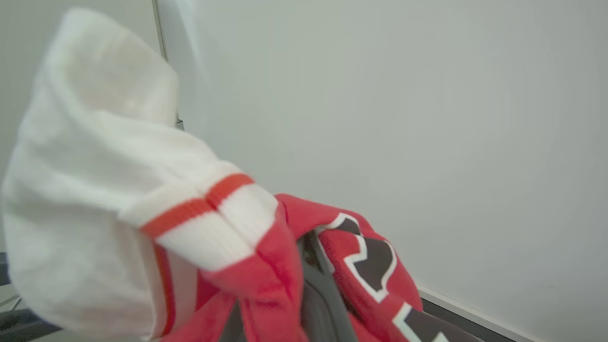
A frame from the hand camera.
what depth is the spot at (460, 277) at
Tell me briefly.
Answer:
The camera is 62.9 cm from the spot at (460, 277).
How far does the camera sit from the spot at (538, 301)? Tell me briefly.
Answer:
Somewhere near 53.5 cm.
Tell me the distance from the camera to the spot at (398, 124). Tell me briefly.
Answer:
Around 62.4 cm.
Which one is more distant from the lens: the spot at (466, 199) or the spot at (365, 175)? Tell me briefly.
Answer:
The spot at (365, 175) is deeper.
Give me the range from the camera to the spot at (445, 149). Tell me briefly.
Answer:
57.8 cm, roughly.
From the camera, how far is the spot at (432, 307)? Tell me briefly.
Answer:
About 66.0 cm.
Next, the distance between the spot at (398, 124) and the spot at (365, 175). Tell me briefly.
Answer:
Around 14.8 cm, point to point.
